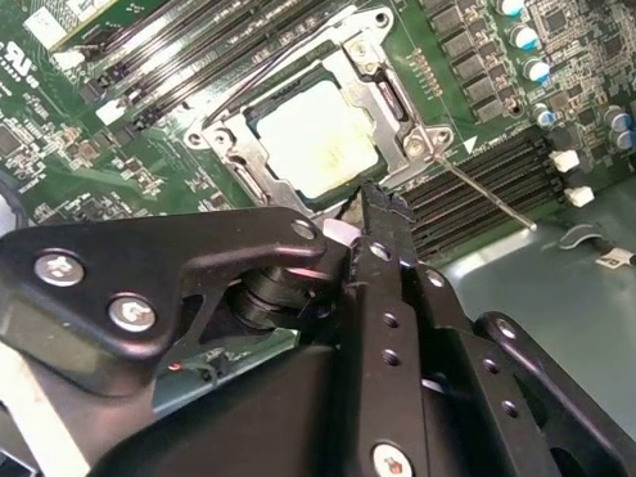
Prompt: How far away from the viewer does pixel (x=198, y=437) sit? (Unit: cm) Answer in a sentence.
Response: Along the camera's viewing axis, pixel (x=198, y=437) is 6.2 cm out.

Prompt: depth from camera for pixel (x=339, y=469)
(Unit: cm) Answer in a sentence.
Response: The depth of pixel (x=339, y=469) is 6.1 cm.

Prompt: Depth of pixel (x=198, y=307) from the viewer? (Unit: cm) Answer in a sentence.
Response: The range from the camera to pixel (x=198, y=307) is 9.4 cm.

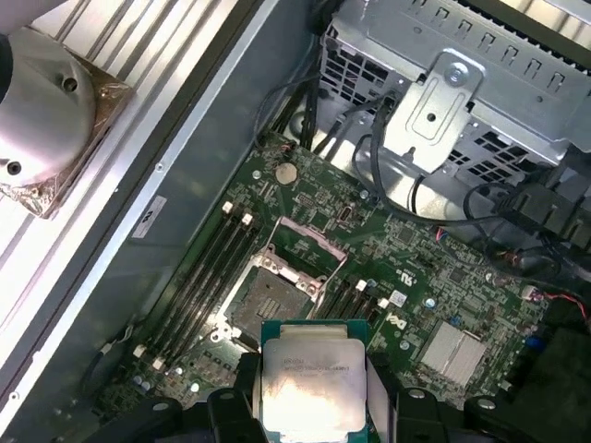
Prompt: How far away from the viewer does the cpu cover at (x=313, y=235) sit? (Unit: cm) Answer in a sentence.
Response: Along the camera's viewing axis, the cpu cover at (x=313, y=235) is 32.7 cm out.

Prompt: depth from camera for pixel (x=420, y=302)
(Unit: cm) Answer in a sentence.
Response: The depth of pixel (x=420, y=302) is 32.9 cm.

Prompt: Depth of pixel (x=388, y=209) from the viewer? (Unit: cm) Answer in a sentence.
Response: The range from the camera to pixel (x=388, y=209) is 32.0 cm.

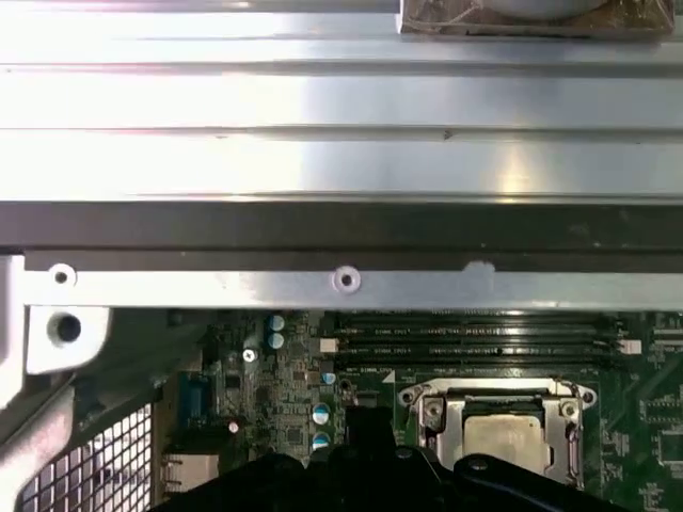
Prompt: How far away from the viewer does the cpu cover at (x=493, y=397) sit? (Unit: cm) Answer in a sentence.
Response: Along the camera's viewing axis, the cpu cover at (x=493, y=397) is 21.5 cm out.

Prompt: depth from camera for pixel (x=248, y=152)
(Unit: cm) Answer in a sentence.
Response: The depth of pixel (x=248, y=152) is 25.4 cm.

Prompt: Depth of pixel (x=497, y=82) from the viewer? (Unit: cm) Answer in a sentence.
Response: The range from the camera to pixel (x=497, y=82) is 25.2 cm.

